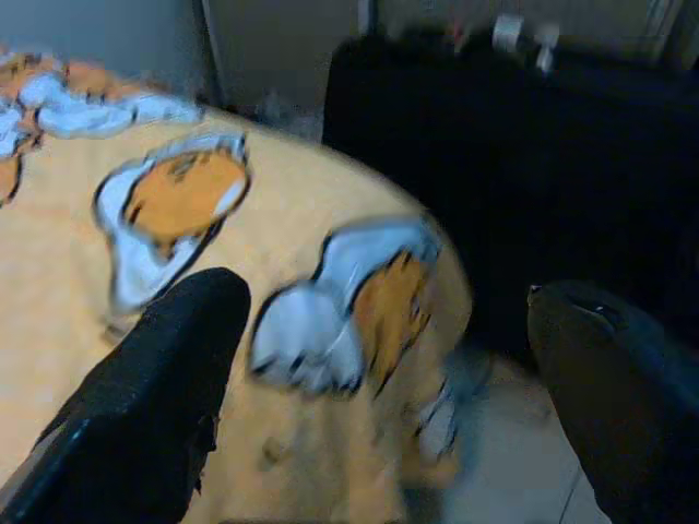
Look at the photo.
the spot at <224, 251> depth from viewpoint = 0.331 m
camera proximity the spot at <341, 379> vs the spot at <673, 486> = the spot at <673, 486>
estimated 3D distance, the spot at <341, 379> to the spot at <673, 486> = 0.269 m
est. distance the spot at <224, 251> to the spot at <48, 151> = 0.264 m
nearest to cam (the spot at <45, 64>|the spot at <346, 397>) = the spot at <346, 397>
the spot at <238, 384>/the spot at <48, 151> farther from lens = the spot at <48, 151>
